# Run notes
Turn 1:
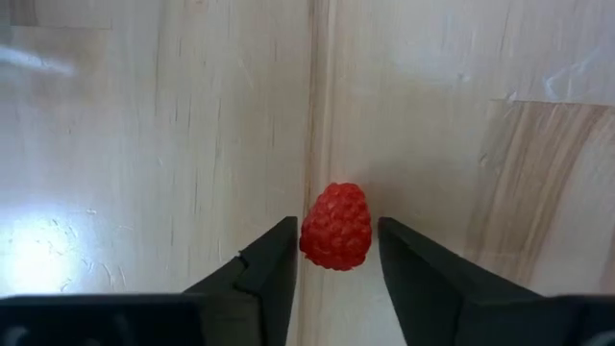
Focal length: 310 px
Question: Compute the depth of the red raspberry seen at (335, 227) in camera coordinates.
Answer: 9.6 centimeters

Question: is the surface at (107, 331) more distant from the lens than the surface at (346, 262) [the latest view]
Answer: No

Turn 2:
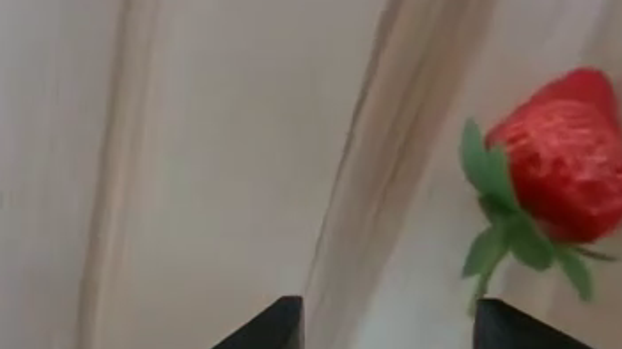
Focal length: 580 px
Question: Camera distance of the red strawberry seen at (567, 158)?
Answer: 10.0 centimeters

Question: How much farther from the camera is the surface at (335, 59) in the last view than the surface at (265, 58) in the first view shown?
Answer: 2.3 centimeters

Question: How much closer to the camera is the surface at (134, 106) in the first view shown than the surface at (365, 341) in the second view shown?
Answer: 3.3 centimeters

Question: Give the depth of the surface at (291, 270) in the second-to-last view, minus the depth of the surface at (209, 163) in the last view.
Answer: -5.1 centimeters

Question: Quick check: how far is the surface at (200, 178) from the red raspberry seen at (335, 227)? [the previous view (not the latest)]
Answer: 5.7 centimeters

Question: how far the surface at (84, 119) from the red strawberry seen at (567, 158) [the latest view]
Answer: 10.8 centimeters

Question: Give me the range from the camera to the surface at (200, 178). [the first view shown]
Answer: 11.9 centimeters

